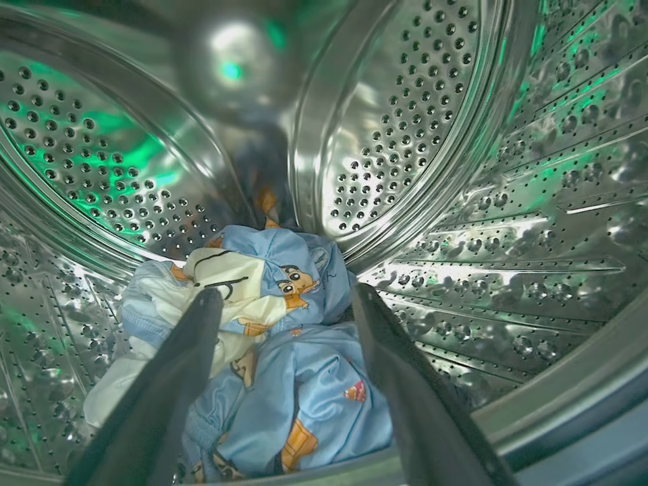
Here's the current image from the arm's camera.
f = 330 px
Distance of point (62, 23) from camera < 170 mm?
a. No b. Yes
a
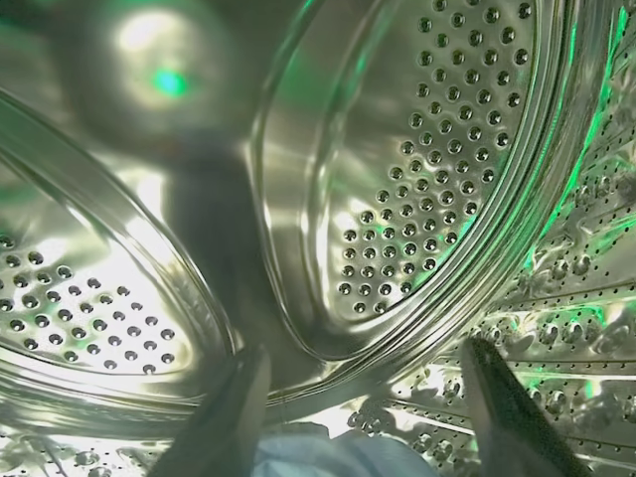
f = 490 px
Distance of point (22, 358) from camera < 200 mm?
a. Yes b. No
b
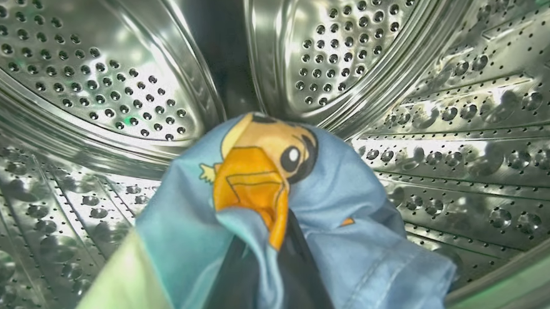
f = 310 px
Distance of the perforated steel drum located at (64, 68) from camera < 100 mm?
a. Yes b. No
b
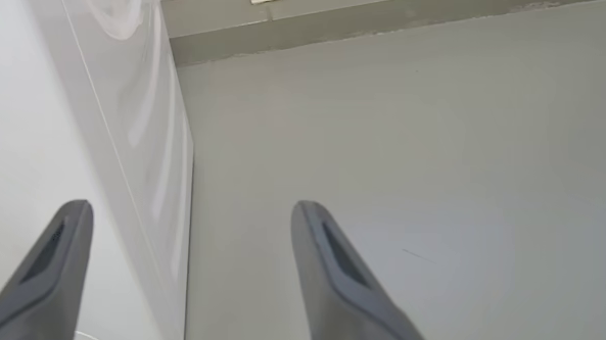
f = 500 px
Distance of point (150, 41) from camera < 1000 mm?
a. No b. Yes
b
